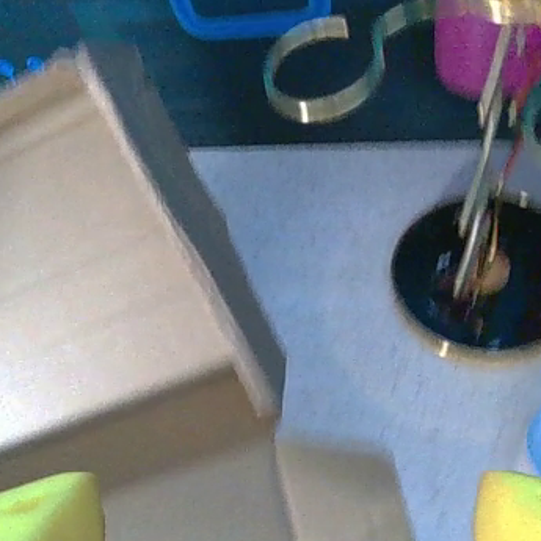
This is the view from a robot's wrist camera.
**Right or left: which direction should I push the dark round disc located at [511, 320] to close its gap with the photo's centre line?
A) right
B) left**
B

**Pushing the dark round disc located at [511, 320] leftward: does that bring it nearer the image centre?
A) no
B) yes**
B

